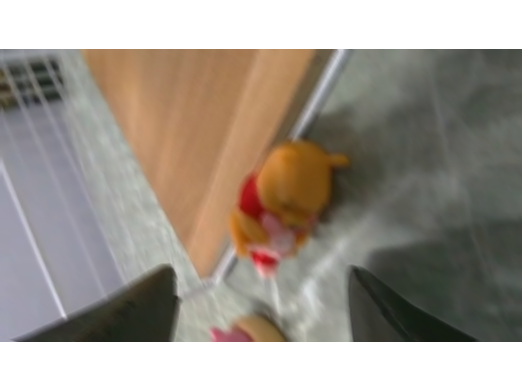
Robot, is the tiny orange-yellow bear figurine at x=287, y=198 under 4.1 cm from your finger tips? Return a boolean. True
